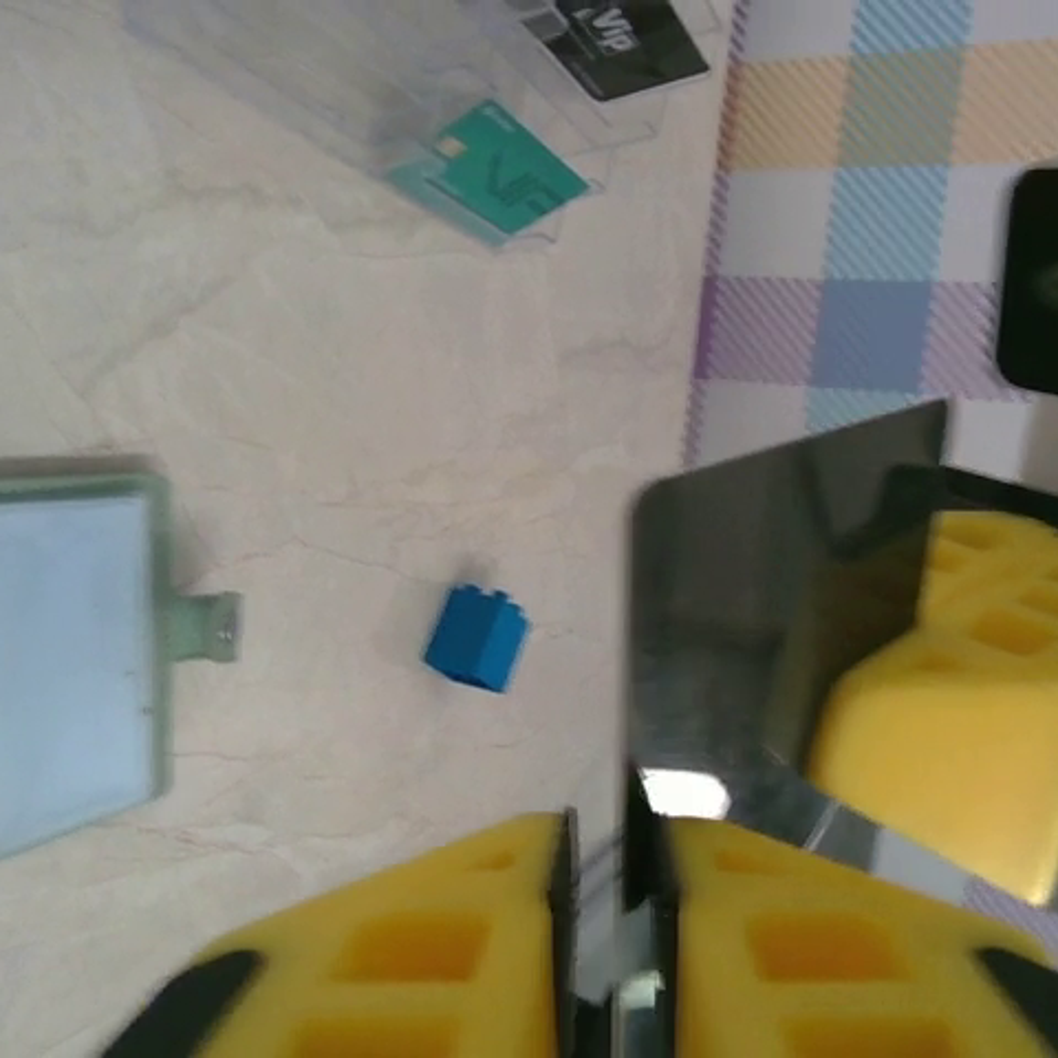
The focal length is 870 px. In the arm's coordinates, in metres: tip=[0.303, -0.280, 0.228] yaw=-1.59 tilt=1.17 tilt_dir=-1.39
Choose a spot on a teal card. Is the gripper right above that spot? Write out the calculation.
Teal card: pixel (494, 175)
Where the gripper would land: (616, 859)
Gap right in the image: about 0.257 m (measured in the arm's xy plane; from this camera angle, the point appears left of the landing spot)
Gap up in the image: about 0.105 m
Image right, in the arm's axes = (cos(yaw), sin(yaw)) = (cos(-1.59), sin(-1.59)) = (-0.019, -1.000)
Image up, in the arm's axes = (-sin(yaw), cos(yaw)) = (1.000, -0.019)
Move = gap right * image right + gap up * image up = 0.257 * (-0.019, -1.000) + 0.105 * (1.000, -0.019) = (0.100, -0.259) m
Goal = tip + move = (0.303, -0.280) + (0.100, -0.259) = (0.403, -0.539) m
Length of the move = sqrt(0.100^2 + (-0.259)^2) = 0.278 m
Lined up (within 0.02 m)? 0.278 >= 0.02, so no
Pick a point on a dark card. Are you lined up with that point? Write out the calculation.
Dark card: pixel (622, 45)
Where the gripper would land: (616, 859)
Gap right in the image: about 0.260 m
Gap up in the image: about 0.148 m
Image right, in the arm's axes = (cos(yaw), sin(yaw)) = (cos(-1.59), sin(-1.59)) = (-0.019, -1.000)
Image up, in the arm's axes = (-sin(yaw), cos(yaw)) = (1.000, -0.019)
Move = gap right * image right + gap up * image up = 0.260 * (-0.019, -1.000) + 0.148 * (1.000, -0.019) = (0.143, -0.263) m
Goal = tip + move = (0.303, -0.280) + (0.143, -0.263) = (0.446, -0.543) m
Length of the move = sqrt(0.143^2 + (-0.263)^2) = 0.299 m
Lined up (within 0.02 m)? 0.299 >= 0.02, so no
